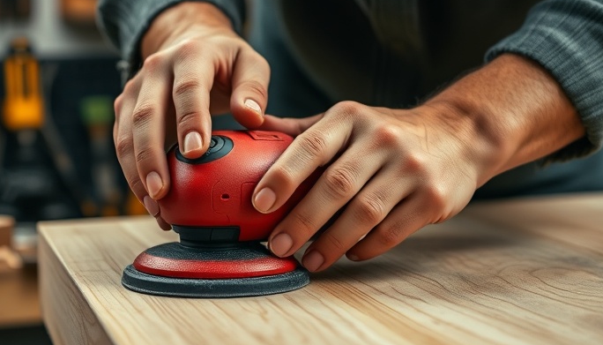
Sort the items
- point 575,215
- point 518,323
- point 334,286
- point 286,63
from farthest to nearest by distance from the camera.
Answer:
point 286,63, point 575,215, point 334,286, point 518,323

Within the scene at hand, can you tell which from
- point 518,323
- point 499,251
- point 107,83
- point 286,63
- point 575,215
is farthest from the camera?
point 107,83

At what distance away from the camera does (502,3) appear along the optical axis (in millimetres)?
1168

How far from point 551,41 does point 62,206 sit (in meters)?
1.60

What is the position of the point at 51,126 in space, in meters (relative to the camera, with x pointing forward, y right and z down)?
(2.37, -0.74, -0.14)

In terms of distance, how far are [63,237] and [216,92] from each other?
0.25m

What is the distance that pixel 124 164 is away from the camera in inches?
30.7

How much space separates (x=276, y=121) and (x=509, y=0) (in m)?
0.51

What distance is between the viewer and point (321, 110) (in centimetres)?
144

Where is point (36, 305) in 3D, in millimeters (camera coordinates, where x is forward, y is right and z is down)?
(1397, -463, 233)

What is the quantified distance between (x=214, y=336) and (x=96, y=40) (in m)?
2.14

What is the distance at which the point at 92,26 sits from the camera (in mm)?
2519

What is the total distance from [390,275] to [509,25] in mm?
586

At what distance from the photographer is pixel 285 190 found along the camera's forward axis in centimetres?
69

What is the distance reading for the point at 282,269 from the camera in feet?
2.32

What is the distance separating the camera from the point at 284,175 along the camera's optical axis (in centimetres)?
68

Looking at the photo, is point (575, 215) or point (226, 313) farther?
point (575, 215)

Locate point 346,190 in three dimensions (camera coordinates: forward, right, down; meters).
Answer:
(0.71, 0.04, 0.02)

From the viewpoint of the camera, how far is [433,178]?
73 centimetres

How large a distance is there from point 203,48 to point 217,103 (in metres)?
0.11

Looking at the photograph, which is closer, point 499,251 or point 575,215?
point 499,251

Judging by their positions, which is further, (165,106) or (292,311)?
(165,106)

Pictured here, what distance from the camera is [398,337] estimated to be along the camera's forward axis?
0.55m
